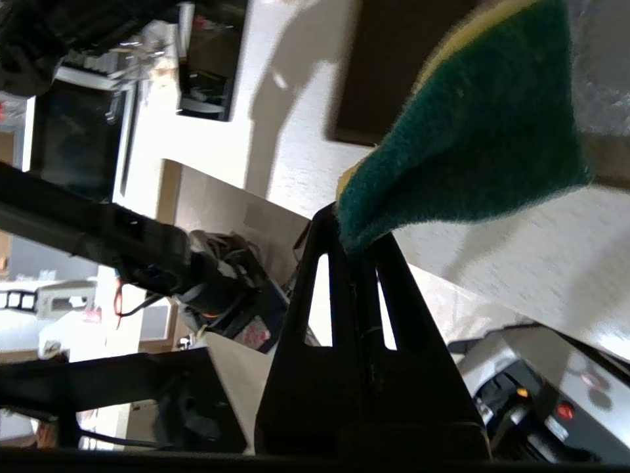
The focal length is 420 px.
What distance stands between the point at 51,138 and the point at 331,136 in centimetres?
106.4

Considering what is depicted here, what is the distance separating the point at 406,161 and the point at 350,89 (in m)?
0.459

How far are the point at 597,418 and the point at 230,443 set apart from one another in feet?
2.637

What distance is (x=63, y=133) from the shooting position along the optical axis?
1230 mm

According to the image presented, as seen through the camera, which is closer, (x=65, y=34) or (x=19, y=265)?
(x=65, y=34)

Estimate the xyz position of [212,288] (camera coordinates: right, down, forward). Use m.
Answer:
(-0.150, 0.077, 0.623)

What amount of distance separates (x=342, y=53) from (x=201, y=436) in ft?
1.437

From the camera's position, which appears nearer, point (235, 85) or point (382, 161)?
point (382, 161)

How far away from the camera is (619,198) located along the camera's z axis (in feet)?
0.868

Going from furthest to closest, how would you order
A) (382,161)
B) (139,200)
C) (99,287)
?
(99,287)
(139,200)
(382,161)

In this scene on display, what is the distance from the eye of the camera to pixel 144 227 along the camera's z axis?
558 mm

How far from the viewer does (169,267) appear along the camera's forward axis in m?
0.562

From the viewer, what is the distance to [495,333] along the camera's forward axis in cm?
96.2

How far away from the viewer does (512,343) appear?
3.032ft

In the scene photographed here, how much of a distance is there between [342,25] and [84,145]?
3.465 feet

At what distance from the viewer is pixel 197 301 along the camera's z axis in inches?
24.50

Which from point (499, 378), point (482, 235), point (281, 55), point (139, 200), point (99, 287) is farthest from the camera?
point (99, 287)

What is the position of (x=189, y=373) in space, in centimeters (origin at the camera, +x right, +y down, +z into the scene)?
(-9.0, 9.8, 30.3)

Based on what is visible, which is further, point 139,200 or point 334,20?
point 139,200

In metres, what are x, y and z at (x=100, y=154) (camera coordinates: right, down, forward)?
(-0.668, -0.255, 1.304)

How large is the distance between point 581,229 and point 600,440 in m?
0.717

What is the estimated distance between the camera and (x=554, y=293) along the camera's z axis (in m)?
0.294

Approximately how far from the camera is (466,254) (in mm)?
353
